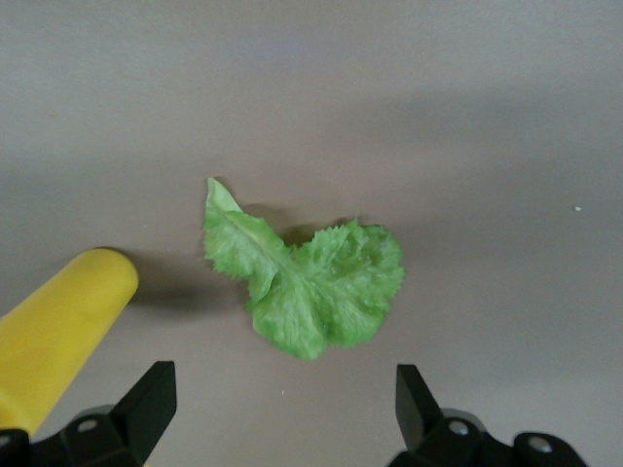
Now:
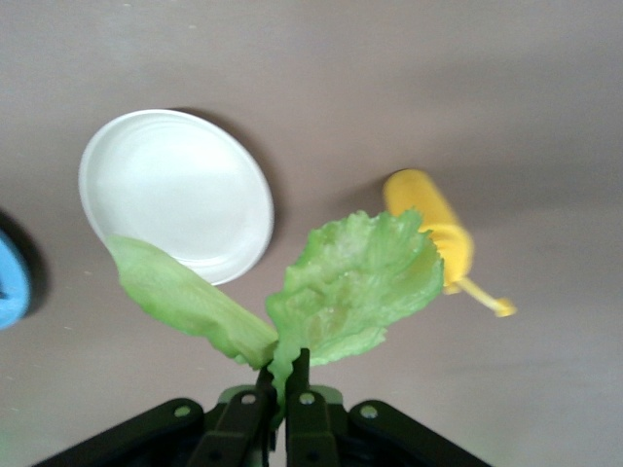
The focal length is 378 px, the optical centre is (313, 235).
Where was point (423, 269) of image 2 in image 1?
moved
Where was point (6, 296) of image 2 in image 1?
out of view
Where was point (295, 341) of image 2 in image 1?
moved
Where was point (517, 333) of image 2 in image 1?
[334, 432]
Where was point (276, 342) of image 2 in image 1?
moved
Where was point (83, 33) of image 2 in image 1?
out of view
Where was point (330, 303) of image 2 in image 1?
moved
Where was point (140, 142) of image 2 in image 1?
out of view
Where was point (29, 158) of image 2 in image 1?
out of view
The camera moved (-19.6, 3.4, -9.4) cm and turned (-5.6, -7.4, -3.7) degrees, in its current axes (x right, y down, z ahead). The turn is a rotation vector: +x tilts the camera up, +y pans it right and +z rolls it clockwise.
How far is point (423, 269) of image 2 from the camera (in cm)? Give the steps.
In image 1: it moved, so can't triangulate
Estimated depth ≈ 15.0 cm
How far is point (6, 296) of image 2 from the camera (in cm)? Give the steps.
In image 1: out of view, so can't triangulate
Estimated depth ≈ 46.6 cm
